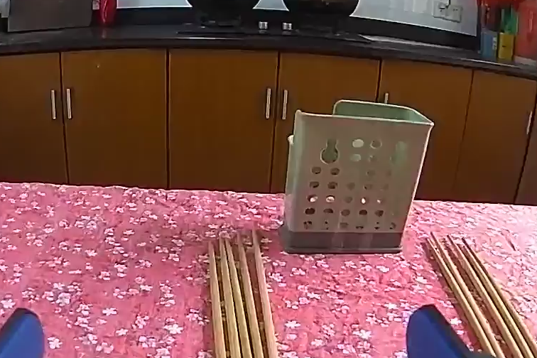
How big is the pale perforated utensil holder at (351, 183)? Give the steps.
True span ≈ 15.9 cm
Opposite edges: (349, 252), (364, 100)
Span in the image = √((364 - 349)² + (252 - 100)²) = 153 px
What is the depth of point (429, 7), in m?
1.93
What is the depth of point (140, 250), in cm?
42.9
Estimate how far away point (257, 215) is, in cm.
50.9
